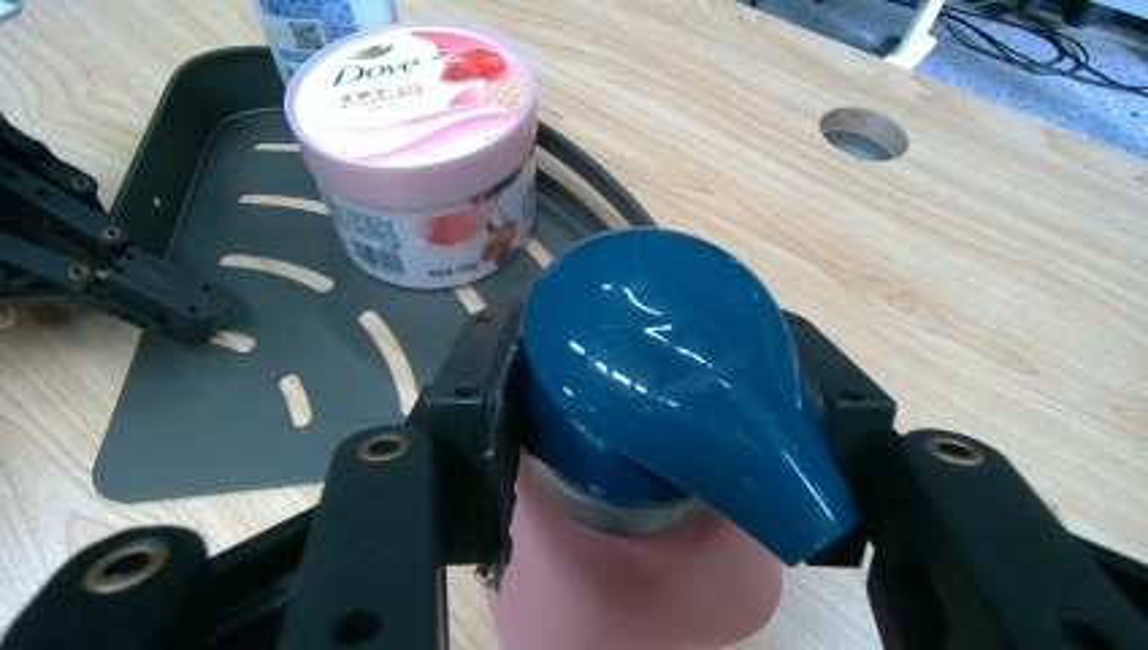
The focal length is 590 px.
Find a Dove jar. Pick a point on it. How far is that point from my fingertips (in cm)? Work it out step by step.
Where the fingertips would meet: pixel (619, 358), depth ≈ 11.2 cm
Dove jar: pixel (407, 106), depth ≈ 22.0 cm
Forward = object depth − fingertip depth = 22.0 − 11.2 = 10.8 cm
Right of the fingertips ≈ -7.1 cm
Down from the fingertips ≈ -8.8 cm
Straight-line distance = √(forward² + right² + down²) = √(10.8² + (-7.1)² + (-8.8)²) = 15.6 cm
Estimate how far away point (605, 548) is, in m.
0.10
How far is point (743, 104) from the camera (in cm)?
35.0
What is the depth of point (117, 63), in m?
0.35
